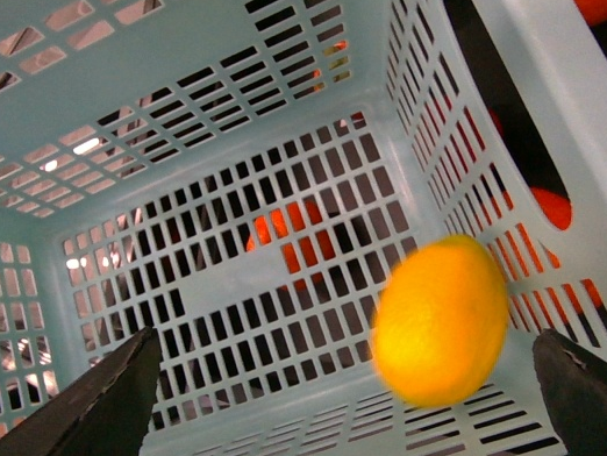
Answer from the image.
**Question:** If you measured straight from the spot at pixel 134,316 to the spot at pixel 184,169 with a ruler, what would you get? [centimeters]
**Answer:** Estimated: 12.3 centimetres.

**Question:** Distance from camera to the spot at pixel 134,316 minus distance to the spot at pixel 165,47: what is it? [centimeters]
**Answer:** It's 10.6 centimetres farther away.

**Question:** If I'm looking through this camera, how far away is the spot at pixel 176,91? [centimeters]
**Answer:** That's 28.9 centimetres.

